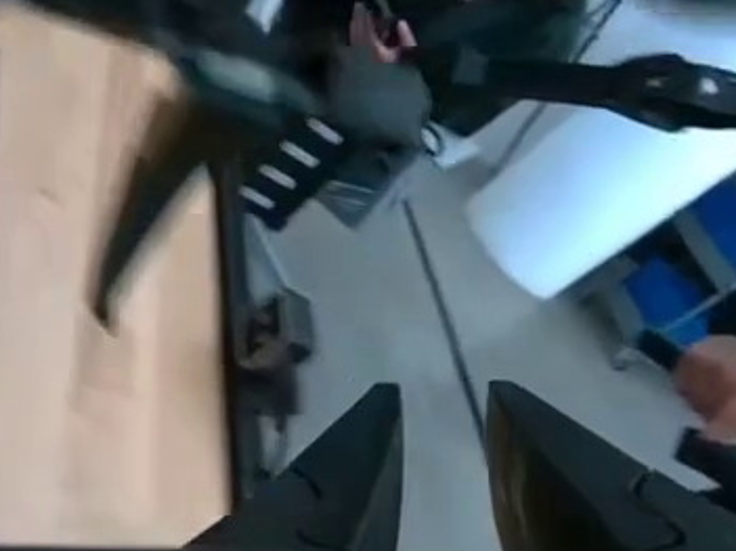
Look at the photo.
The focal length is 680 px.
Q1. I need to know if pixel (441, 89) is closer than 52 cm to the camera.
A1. No.

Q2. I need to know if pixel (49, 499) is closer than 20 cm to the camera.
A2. No.

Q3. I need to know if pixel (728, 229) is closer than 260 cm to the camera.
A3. No.

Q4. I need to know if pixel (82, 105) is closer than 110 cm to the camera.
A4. Yes.

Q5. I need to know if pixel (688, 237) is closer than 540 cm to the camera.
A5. Yes.

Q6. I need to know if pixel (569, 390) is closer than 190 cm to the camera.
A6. No.

